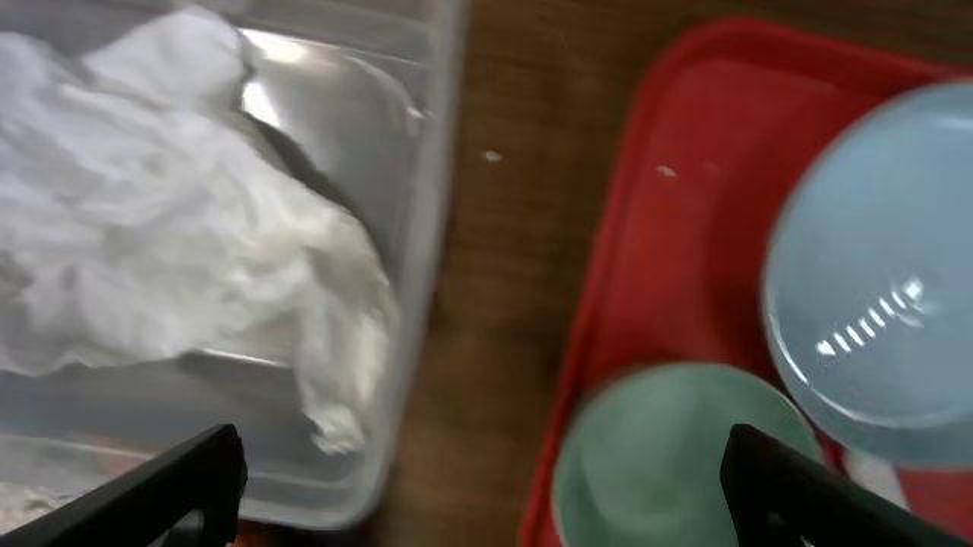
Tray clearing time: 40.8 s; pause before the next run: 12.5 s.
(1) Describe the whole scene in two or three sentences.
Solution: A clear plastic bin holding crumpled white material sits on the left of a dark brown wooden surface. On the right is a red tray with a pale blue round dish and a pale green round dish on it. Two black gripper fingers reach in from the bottom edge.
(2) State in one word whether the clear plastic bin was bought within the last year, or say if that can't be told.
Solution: Unknown
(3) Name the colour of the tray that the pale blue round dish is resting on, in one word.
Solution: Red
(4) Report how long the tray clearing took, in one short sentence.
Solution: The tray clearing took 40.8 s.
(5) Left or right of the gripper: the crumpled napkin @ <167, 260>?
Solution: For the crumpled napkin @ <167, 260>, it's left.
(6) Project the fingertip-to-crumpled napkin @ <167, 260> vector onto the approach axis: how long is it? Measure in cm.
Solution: Still 13.6cm.
